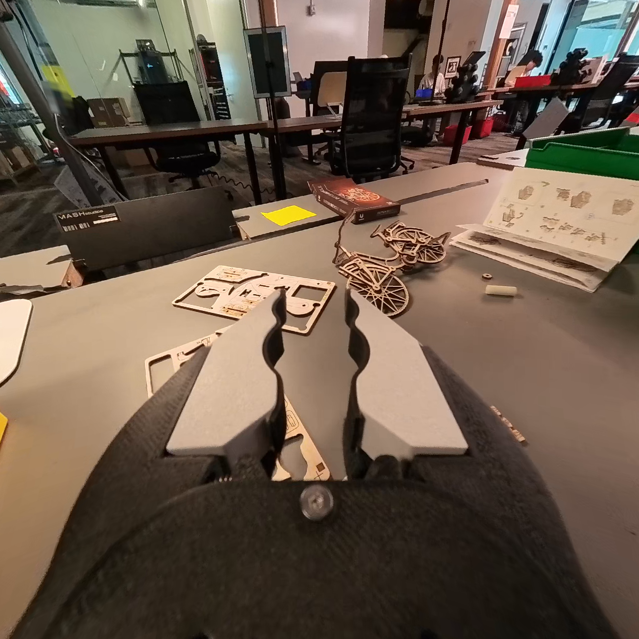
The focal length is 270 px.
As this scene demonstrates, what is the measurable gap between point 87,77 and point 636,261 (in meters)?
6.658

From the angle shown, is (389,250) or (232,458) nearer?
(232,458)

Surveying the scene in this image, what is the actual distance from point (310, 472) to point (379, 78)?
7.474ft

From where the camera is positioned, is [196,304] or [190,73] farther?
[190,73]

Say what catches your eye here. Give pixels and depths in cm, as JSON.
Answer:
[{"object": "green bin", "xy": [584, 152], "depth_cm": 34.8}, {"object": "yellow sticky note", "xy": [289, 214], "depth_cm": 51.3}, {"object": "open instruction booklet", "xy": [553, 228], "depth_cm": 35.8}, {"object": "half-built wooden bicycle model", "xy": [383, 266], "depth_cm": 30.6}, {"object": "small white cylinder", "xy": [500, 290], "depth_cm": 28.0}, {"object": "grey table", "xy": [518, 363], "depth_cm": 21.6}]

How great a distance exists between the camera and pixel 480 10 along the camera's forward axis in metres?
4.936

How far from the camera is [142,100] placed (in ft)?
7.628

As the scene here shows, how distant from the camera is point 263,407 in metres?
0.072

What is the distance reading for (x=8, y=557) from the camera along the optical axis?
0.452 feet

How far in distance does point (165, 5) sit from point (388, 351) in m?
6.762

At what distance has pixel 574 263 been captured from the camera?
1.015 feet

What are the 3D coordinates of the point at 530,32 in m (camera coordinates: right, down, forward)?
(3.821, -5.203, 4.859)

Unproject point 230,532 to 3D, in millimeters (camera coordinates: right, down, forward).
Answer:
(-15, 37, 46)

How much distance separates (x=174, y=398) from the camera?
75 mm

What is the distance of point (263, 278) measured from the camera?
1.092 ft

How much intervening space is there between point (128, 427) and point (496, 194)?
67.5 cm

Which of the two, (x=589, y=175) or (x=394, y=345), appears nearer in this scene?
(x=394, y=345)

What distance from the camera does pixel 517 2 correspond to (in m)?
4.686
